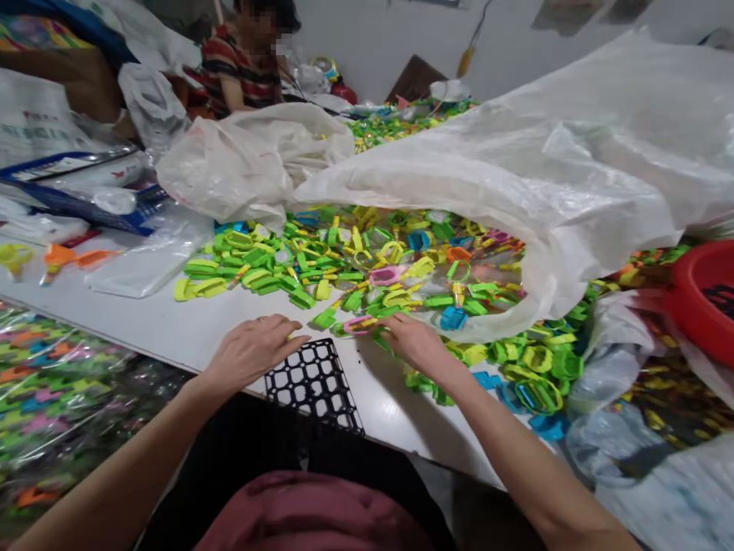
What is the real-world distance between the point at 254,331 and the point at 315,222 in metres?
0.40

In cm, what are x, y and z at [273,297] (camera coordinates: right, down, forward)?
(-19.0, 6.0, 47.8)

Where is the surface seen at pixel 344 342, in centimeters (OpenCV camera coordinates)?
(-4.0, 15.9, 42.6)

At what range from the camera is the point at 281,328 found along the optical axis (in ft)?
0.97

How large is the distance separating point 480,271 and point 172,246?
652 millimetres

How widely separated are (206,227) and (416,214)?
17.86 inches

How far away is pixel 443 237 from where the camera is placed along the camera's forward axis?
531mm

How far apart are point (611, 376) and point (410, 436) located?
33.9 centimetres

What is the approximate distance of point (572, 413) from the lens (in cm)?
37.5

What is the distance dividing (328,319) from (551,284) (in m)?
0.39

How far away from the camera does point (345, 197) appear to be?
0.48 m

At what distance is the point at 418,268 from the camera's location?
1.555 feet

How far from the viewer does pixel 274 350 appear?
280mm

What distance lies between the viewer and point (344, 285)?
1.698 ft

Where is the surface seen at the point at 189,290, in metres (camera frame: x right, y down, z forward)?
(-0.345, 0.039, 0.453)

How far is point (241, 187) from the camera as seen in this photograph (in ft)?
1.53

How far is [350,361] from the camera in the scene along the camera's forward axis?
40.5 centimetres

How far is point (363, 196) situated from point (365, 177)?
50mm
